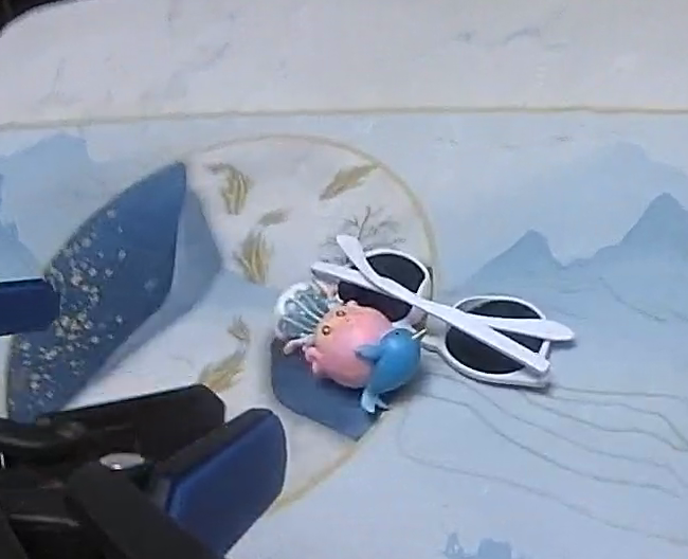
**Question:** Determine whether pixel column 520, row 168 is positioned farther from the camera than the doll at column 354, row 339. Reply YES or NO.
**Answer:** YES

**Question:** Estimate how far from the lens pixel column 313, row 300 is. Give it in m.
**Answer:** 0.349m

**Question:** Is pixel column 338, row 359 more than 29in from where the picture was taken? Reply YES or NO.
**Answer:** NO

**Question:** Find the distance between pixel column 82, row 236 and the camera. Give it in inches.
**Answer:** 18.4in

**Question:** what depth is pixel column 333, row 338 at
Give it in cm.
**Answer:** 32.5cm

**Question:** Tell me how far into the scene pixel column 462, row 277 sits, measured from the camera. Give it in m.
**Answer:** 0.362m

